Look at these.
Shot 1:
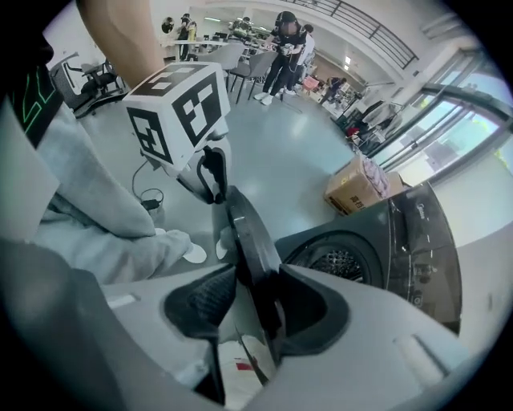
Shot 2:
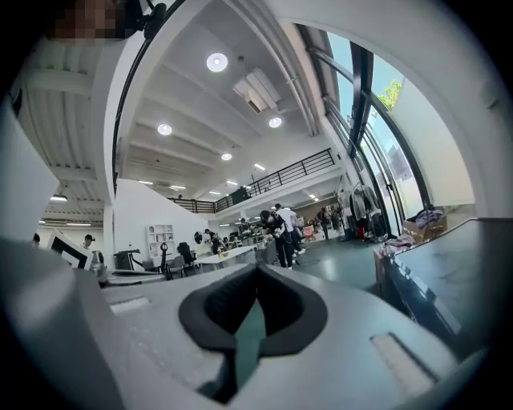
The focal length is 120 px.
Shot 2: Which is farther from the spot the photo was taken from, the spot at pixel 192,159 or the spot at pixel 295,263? The spot at pixel 192,159.
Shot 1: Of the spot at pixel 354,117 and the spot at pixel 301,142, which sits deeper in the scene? The spot at pixel 354,117.
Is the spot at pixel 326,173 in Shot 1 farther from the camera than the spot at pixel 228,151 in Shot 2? No.
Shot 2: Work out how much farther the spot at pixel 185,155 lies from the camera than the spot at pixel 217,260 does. 4.26 m.
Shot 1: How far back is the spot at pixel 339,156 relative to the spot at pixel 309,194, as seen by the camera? 0.67 m.
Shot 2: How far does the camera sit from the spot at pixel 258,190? 6.83 m.
